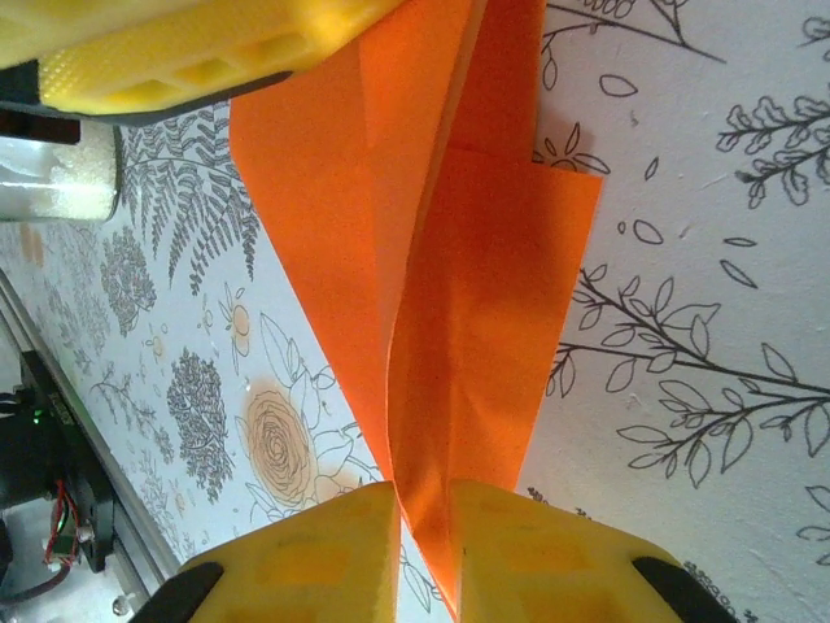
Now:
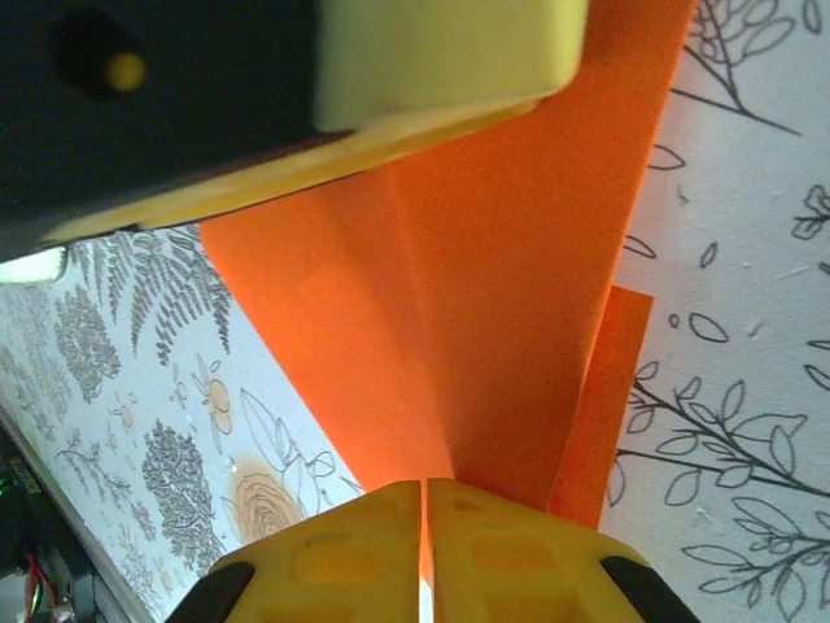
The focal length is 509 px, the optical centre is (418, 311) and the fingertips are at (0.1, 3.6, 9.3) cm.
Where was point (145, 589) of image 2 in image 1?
[160, 511]
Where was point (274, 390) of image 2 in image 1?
[288, 310]
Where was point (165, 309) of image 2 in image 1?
[200, 243]
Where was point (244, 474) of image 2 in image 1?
[256, 392]
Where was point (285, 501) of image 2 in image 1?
[290, 415]
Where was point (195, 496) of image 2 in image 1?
[211, 417]
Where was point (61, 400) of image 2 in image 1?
[100, 335]
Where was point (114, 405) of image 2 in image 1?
[147, 336]
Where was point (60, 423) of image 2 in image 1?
[97, 357]
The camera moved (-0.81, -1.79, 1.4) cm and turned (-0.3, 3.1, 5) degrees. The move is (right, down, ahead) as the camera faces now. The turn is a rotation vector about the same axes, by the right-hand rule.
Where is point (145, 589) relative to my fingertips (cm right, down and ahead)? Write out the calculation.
In image 1: (160, 511)
Lens distortion: small
Without the rotation = (160, 511) rotated by (0.3, -3.1, -5) degrees = (144, 537)
Disparity in y = 537 - 589 = -52 px
Pixels from centre = 537 - 311 = 226 px
Depth = (focal length × move down - pixels from centre × move ahead) / disparity = (509 × (-1.79) - 226 × 1.4) / (-52) = (-911.11 - 316.4) / (-52) = -1227.51 / (-52) = 23.6 cm
Right of the camera ≈ -12.8 cm
Down from the camera ≈ 13.1 cm
Offset = (right, down, depth) - fingertips = (-12.8, 13.1, 23.6) - (0.1, 3.6, 9.3) = (-12.9, 9.5, 14.3) cm
Is that point where the fingertips would close? no
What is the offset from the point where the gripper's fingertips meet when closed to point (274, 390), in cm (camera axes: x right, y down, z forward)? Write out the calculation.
In image 1: (288, 310)
Lens distortion: small
Without the rotation = (288, 310) rotated by (0.3, -3.1, -5) degrees = (259, 320)
Disparity in y = 320 - 390 = -70 px
Pixels from centre = 320 - 311 = 9 px
Depth = (focal length × move down - pixels from centre × move ahead) / disparity = (509 × (-1.79) - 9 × 1.4) / (-70) = (-911.11 - 12.6) / (-70) = -923.71 / (-70) = 13.2 cm
Right of the camera = (x - centre x) × depth / focal length = (274 - 418) × 13.2 / 509 = -3.7 cm
Down from the camera = (y - centre y) × depth / focal length = (390 - 311) × 13.2 / 509 = 2.0 cm
Offset = (right, down, depth) - fingertips = (-3.7, 2.0, 13.2) - (0.1, 3.6, 9.3) = (-3.8, -1.6, 3.9) cm
Is that point where the fingertips would close? no
